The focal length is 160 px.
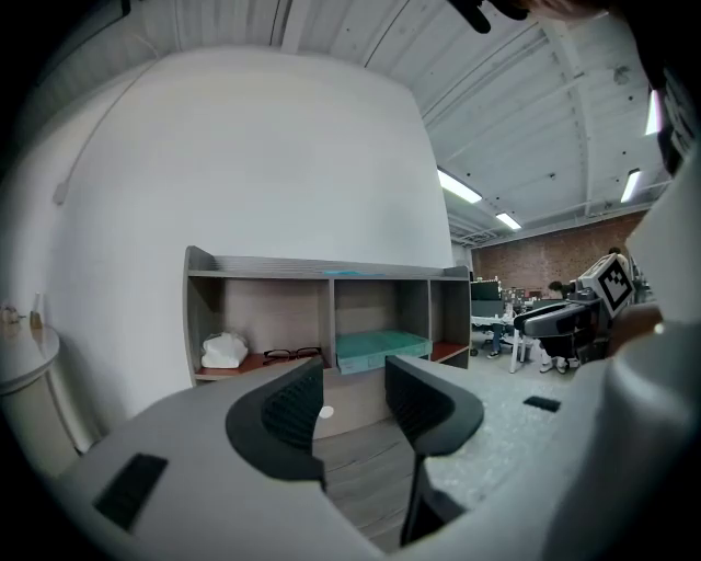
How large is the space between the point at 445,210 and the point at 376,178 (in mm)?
429

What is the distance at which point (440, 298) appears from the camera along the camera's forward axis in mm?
686

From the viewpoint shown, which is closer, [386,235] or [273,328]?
[273,328]

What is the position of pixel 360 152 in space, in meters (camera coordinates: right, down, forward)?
(0.034, -0.520, 0.587)

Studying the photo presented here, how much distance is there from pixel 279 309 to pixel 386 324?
0.355 m

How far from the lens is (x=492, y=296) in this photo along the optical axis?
6.600 ft

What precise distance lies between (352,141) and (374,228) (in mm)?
399

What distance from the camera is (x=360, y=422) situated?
1.618ft

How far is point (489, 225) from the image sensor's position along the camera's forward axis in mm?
3495

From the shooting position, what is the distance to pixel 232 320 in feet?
1.243

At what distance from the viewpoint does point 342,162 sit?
549 millimetres

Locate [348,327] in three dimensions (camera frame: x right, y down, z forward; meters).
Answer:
(-0.012, 0.154, 0.510)

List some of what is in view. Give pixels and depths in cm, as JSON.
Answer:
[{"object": "teal book", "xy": [378, 350], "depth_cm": 36.9}]

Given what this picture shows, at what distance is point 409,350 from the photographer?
37.7 centimetres

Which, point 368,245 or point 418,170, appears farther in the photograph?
point 418,170

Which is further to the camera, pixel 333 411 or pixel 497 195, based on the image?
pixel 497 195

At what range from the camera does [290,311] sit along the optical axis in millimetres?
444

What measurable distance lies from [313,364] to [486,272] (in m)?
6.058
